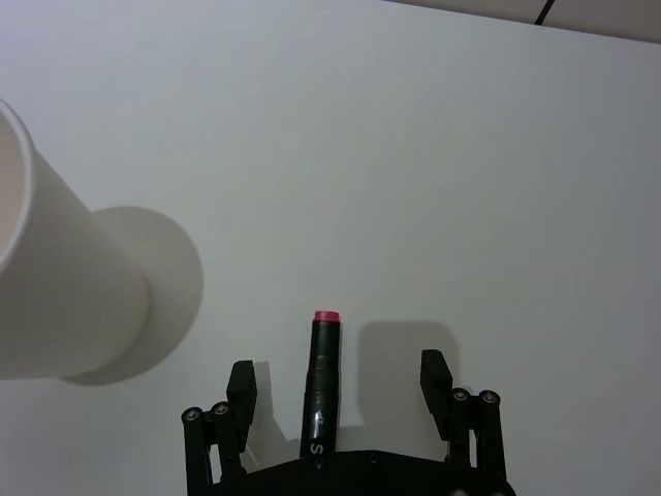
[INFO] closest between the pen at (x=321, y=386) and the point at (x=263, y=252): the pen at (x=321, y=386)
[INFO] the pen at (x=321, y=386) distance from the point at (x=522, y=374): 11 cm
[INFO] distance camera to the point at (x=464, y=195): 24 cm
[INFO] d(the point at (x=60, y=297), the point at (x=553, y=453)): 22 cm
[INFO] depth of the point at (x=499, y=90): 27 cm
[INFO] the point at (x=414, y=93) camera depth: 26 cm
